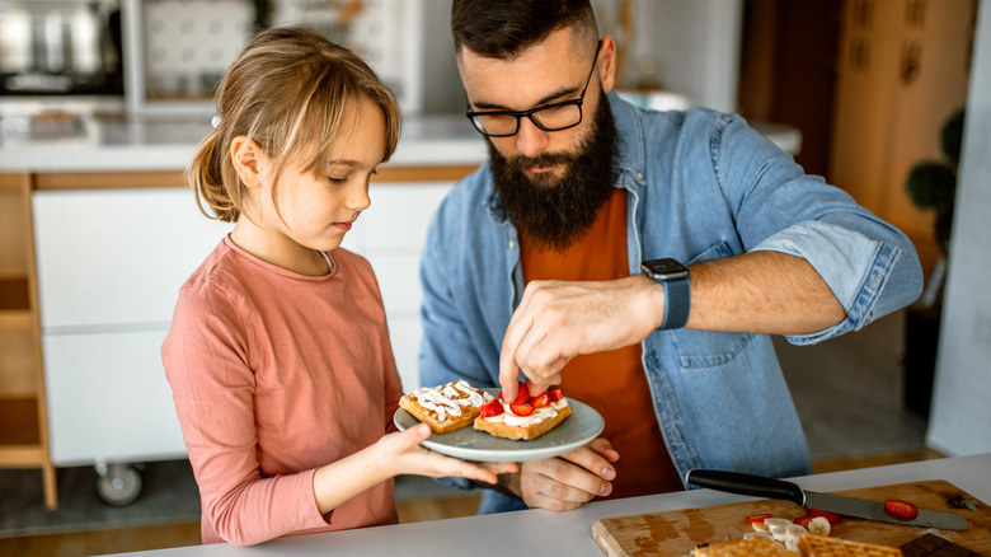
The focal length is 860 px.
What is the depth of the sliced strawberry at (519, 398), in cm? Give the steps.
Edges: (500, 400), (528, 387)
Physical span across the line of sight: about 4.2 cm
Apparent span = sqrt((528 - 500)^2 + (400 - 387)^2) = 31 px
Distance from the camera = focal length * physical span / apparent span = 860 * 4.2 / 31 = 116.5 cm
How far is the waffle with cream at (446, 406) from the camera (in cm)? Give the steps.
Edges: (410, 414), (494, 397)
Physical span across the line of sight: about 11.6 cm
Apparent span = sqrt((494 - 410)^2 + (414 - 397)^2) = 86 px
Distance from the camera = focal length * physical span / apparent span = 860 * 11.6 / 86 = 116.0 cm
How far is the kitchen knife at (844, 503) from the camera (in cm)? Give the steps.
Edges: (686, 473), (968, 528)
Physical span across the line of sight: about 38.0 cm
Apparent span = sqrt((968 - 686)^2 + (528 - 473)^2) = 287 px
Distance from the camera = focal length * physical span / apparent span = 860 * 38.0 / 287 = 113.9 cm
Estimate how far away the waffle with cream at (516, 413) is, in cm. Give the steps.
Edges: (481, 406), (566, 419)
Physical span across the line of sight: about 11.3 cm
Apparent span = sqrt((566 - 481)^2 + (419 - 406)^2) = 86 px
Distance from the camera = focal length * physical span / apparent span = 860 * 11.3 / 86 = 113.0 cm
